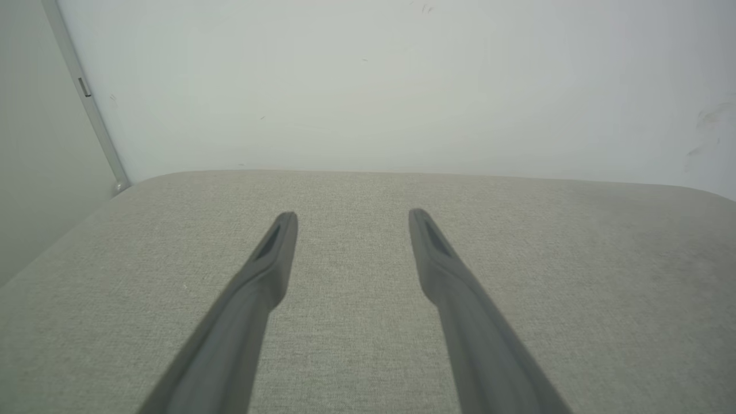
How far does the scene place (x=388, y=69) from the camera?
0.560 metres

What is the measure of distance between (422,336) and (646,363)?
17.9 cm

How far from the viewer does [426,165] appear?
667 millimetres

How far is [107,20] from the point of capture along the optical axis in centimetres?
49.9

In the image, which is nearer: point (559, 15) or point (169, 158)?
point (559, 15)

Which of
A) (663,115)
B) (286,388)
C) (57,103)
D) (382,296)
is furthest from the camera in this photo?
(663,115)

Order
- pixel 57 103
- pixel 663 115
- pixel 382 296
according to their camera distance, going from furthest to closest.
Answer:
1. pixel 663 115
2. pixel 57 103
3. pixel 382 296

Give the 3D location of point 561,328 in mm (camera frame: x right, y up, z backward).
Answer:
(164, -111, -232)

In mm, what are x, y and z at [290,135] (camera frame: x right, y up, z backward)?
(-169, 137, -627)

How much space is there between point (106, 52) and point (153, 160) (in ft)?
0.764

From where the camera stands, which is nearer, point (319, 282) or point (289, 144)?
point (319, 282)

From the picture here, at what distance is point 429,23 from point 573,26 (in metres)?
0.281

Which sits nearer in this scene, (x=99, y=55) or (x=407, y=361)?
(x=407, y=361)

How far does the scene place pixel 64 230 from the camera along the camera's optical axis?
20.35 inches

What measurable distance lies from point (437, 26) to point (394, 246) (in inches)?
17.41

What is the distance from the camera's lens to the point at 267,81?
22.38 inches

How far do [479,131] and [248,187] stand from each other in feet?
1.614

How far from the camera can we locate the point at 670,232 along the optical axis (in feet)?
1.173

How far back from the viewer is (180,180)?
44.7 cm

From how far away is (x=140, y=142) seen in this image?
629 millimetres

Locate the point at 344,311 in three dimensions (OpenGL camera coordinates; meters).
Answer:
(-0.018, -0.097, -0.237)

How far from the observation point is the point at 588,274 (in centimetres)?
28.3

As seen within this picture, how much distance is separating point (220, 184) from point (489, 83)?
540mm
